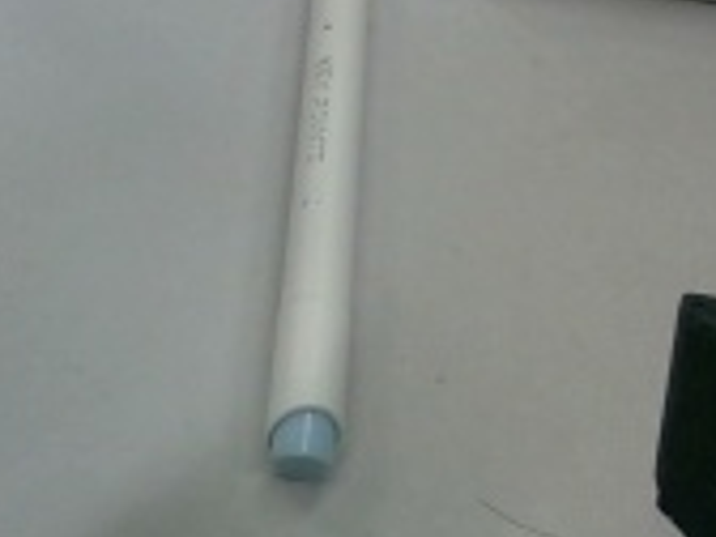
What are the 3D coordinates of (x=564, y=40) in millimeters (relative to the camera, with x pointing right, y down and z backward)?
(49, -55, -233)

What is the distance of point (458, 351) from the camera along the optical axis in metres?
0.17

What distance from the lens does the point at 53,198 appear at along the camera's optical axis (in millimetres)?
169

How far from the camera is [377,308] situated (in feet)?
0.57

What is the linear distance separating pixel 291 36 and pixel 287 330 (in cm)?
8.3

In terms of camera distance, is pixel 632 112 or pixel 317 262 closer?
pixel 317 262

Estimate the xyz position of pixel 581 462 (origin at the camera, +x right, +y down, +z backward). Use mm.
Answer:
(39, 34, -168)

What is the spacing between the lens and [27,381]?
148 millimetres

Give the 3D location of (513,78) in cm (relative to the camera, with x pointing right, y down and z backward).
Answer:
(3.5, -4.4, -22.1)

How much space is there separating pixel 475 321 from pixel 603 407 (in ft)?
0.09

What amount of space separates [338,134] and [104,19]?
0.200 ft

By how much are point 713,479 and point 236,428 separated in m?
0.08

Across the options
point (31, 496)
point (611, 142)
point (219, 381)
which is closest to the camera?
point (31, 496)

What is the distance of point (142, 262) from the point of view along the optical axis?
16.6 cm

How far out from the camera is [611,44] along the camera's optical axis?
23.7cm

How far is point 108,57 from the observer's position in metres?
0.19

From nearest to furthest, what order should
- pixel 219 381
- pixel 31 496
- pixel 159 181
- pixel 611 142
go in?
1. pixel 31 496
2. pixel 219 381
3. pixel 159 181
4. pixel 611 142

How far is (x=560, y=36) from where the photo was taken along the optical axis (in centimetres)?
23.4

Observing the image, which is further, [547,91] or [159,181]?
[547,91]

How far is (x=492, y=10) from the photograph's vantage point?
0.23 m

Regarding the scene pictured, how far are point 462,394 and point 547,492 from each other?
2.2cm

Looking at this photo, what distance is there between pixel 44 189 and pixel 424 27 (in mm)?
101
